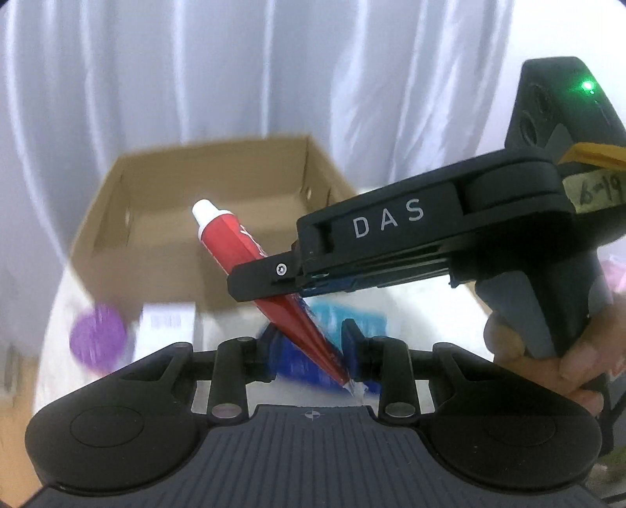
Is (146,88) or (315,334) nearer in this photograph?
(315,334)

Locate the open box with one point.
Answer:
(219,203)

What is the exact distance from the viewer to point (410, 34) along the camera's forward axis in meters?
0.425

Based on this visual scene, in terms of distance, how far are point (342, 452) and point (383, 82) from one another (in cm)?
57.7

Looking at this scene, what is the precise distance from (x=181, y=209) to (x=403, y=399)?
1.402ft

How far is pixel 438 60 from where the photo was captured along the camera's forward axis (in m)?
0.485

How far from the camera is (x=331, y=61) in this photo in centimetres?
40.7

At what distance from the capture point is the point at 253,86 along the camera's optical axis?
40.3cm

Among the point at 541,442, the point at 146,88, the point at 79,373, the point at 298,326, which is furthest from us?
the point at 146,88

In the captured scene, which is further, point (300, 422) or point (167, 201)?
point (167, 201)

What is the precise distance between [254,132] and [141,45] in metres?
0.252

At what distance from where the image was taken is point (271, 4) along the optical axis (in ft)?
1.043

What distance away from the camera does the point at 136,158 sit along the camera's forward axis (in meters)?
0.339

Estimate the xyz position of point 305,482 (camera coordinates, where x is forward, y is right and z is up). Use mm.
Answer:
(41, -2, -39)

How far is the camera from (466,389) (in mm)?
65

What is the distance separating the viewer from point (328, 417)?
60mm

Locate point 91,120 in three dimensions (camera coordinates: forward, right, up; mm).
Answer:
(350, -382, 233)

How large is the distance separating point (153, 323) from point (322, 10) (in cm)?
48.6
